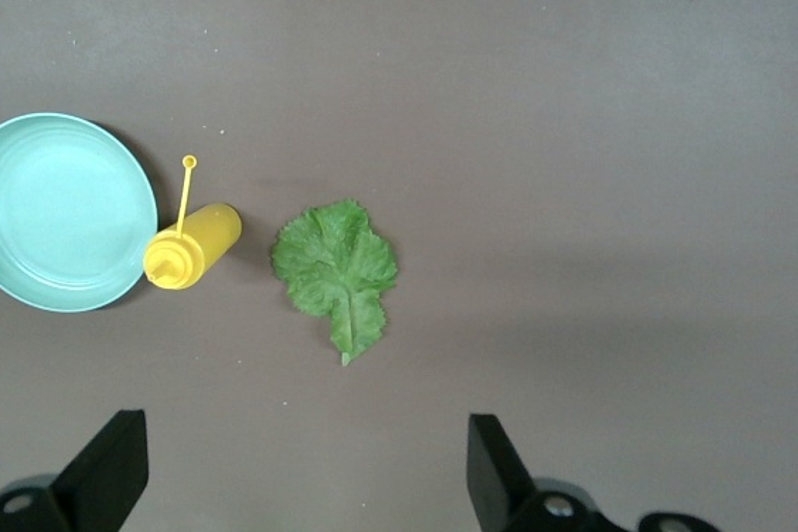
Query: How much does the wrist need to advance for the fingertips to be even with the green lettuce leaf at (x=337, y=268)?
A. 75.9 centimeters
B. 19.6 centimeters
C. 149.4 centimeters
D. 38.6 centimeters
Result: D. 38.6 centimeters
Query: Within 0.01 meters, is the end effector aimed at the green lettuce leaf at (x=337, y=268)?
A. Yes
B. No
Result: B. No
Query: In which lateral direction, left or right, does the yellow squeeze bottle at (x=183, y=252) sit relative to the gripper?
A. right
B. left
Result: B. left
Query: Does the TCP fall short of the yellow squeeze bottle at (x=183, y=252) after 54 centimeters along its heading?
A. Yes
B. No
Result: B. No
